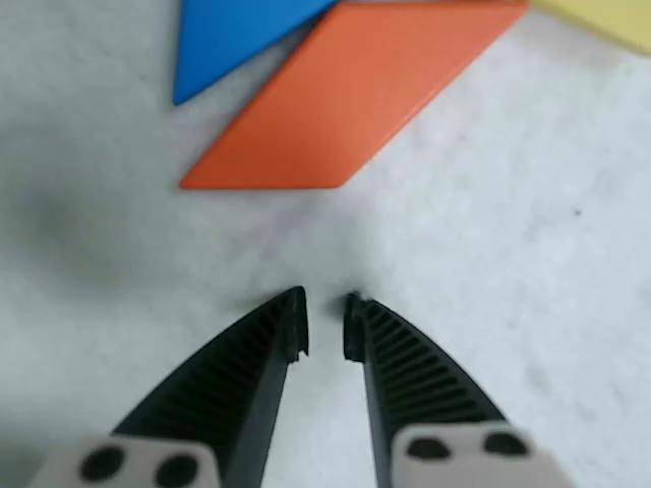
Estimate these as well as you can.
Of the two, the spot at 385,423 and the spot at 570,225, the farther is the spot at 570,225.
